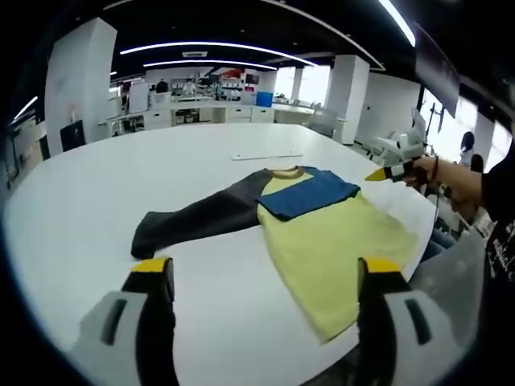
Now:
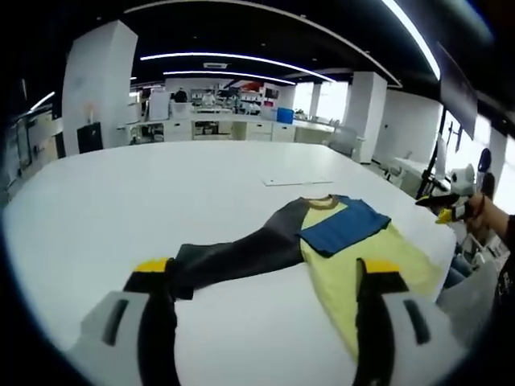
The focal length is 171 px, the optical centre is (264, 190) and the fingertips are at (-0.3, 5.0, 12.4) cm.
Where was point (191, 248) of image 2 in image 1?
[154, 215]
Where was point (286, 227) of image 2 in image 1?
[246, 194]
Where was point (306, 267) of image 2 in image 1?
[262, 229]
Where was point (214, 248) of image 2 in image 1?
[175, 212]
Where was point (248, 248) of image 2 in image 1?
[205, 211]
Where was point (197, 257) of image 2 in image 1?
[158, 221]
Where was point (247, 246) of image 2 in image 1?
[204, 208]
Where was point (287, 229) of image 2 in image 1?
[246, 196]
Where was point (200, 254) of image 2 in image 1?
[161, 218]
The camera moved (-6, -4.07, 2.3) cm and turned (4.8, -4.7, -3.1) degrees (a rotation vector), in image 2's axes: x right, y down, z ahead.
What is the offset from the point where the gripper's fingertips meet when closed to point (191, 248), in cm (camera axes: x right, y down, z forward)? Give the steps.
Same point in image 1: (154, 215)
Lens distortion: too large to triangulate
Depth by eye ≈ 25.6 cm
Right of the camera ≈ -12.3 cm
Down from the camera ≈ 9.8 cm
Offset = (right, down, depth) − fingertips = (-12.3, 9.8, 25.6) − (-0.3, 5.0, 12.4) = (-12.0, 4.8, 13.2) cm
Would closing now pinch that exact spot? no
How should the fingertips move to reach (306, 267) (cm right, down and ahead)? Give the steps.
Same point in image 1: (262, 229)
Lens distortion: too large to triangulate
Depth by eye ≈ 28.1 cm
Right of the camera ≈ 7.8 cm
Down from the camera ≈ 14.0 cm
Offset = (right, down, depth) − fingertips = (7.8, 14.0, 28.1) − (-0.3, 5.0, 12.4) = (8.1, 9.0, 15.7) cm
Would closing now pinch that exact spot? no
